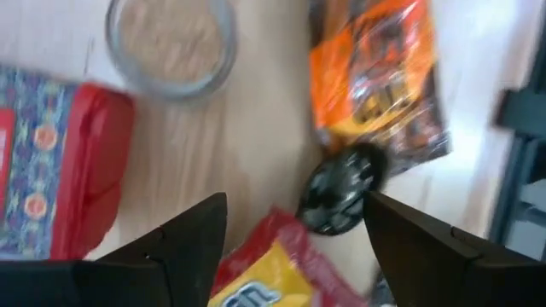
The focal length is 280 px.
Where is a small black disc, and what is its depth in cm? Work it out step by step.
Position in the image: (341, 188)
Endpoints: (315, 233), (367, 143)
Size in pixels = √((367 - 315)² + (233 - 143)²) = 104 px
True size ≈ 5.6 cm
Depth = focal length × true size / size in pixels = 280 × 5.6 / 104 = 15.1 cm
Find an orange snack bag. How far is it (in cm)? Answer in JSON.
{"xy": [380, 81], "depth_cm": 14.1}
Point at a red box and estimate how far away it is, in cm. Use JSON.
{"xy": [55, 162], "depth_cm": 8.9}
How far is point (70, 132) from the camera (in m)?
0.087
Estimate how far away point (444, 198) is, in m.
0.175
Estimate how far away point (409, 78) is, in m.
0.146
